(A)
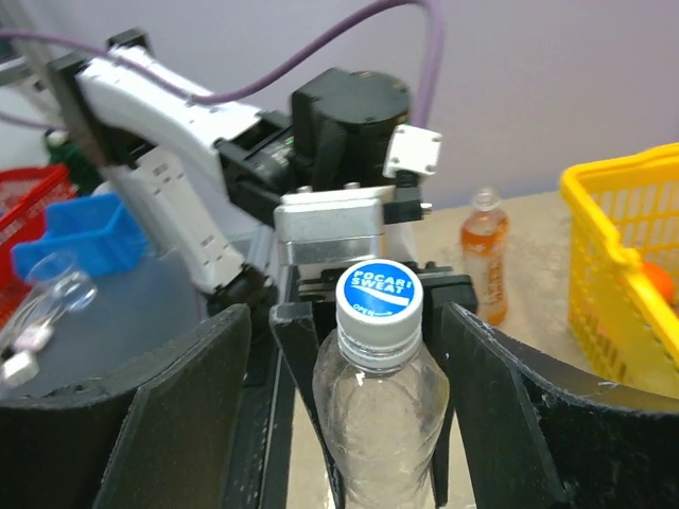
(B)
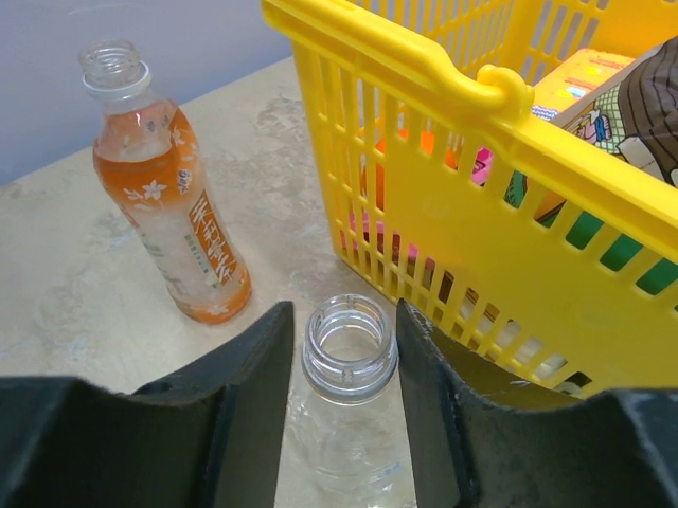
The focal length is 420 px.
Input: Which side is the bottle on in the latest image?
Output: Left
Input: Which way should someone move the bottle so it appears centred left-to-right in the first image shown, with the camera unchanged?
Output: Left
